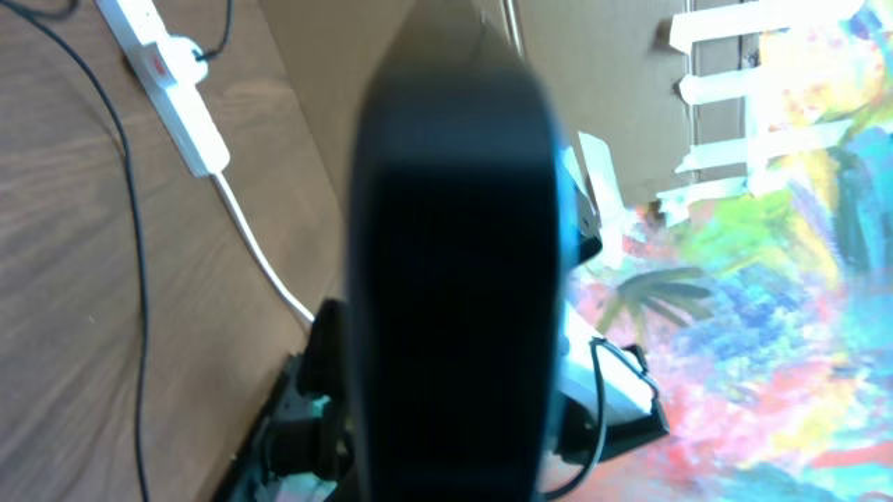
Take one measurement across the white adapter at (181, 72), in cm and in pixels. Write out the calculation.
Real span ≈ 6.9 cm
Edges: (146, 93), (202, 61)
Span in pixels = √((202 - 146)² + (93 - 61)²) = 64 px
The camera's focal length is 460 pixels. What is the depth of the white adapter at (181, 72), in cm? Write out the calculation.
Depth = focal length · real span / span in pixels = 460 · 6.9 / 64 = 49.6 cm
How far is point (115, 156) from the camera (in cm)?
44.2
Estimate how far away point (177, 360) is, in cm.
46.3
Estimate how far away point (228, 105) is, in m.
0.651
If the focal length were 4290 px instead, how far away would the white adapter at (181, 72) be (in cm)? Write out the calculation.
Depth = focal length · real span / span in pixels = 4290 · 6.9 / 64 = 462.5 cm
